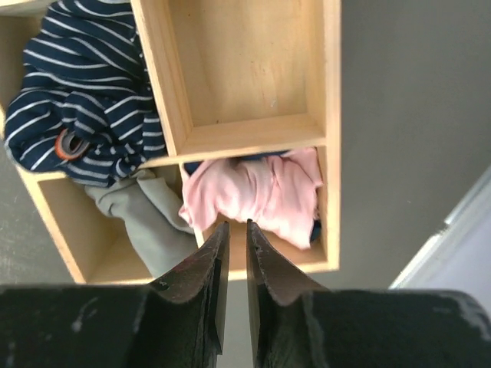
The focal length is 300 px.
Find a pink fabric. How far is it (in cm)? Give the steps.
Pixel: (270, 191)
Edge pixels: (188, 177), (316, 200)
Span in pixels = √((316 − 188)² + (200 − 177)²) = 130 px
True span ≈ 6.9 cm
Depth = focal length × true span / span in pixels = 300 × 6.9 / 130 = 15.9 cm
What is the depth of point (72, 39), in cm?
12.1
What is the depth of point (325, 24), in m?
0.117
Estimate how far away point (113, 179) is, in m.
0.143
